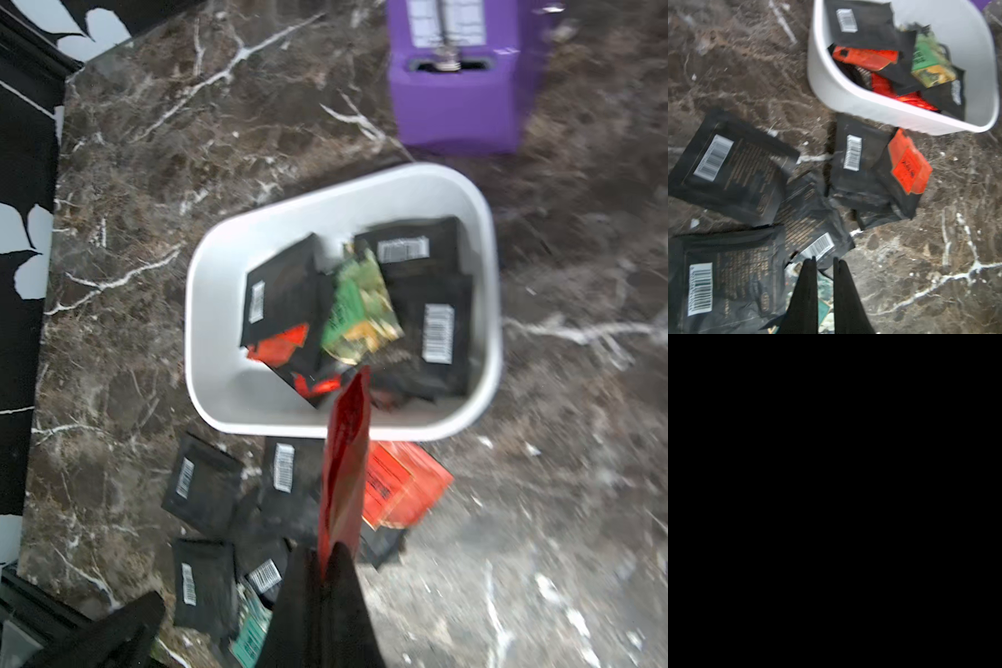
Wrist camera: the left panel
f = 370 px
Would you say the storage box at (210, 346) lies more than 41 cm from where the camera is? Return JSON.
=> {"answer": false}
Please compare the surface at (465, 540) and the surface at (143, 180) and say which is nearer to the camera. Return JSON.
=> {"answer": "surface at (465, 540)"}
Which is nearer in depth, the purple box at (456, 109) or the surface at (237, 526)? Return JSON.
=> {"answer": "purple box at (456, 109)"}
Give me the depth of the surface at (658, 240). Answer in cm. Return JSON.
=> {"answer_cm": 24.6}
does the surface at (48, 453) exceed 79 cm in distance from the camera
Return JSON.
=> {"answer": false}
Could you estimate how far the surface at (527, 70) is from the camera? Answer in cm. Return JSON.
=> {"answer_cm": 25.4}
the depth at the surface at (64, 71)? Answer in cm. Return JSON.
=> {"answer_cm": 57.0}
